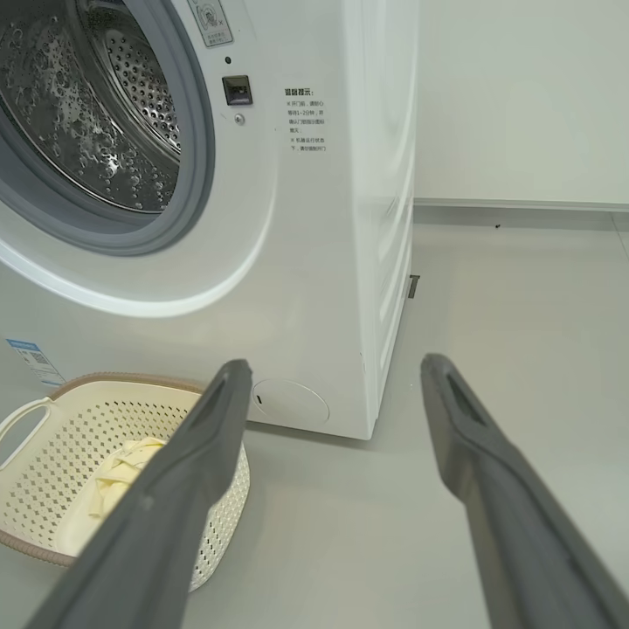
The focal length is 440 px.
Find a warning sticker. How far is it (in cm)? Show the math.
Location: (305, 103)
Opposite edges: (304, 88), (307, 153)
Apparent size = √((307 − 304)² + (153 − 88)²) = 65 px
Real size ≈ 4.5 cm
Depth = focal length × real size ÷ apparent size = 440 × 4.5 ÷ 65 = 30.5 cm
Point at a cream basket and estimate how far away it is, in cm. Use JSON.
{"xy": [111, 409], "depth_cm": 58.9}
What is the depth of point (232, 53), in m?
0.316
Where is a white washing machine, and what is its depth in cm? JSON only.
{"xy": [251, 260], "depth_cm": 42.1}
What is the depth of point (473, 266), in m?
0.910
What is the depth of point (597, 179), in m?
0.884
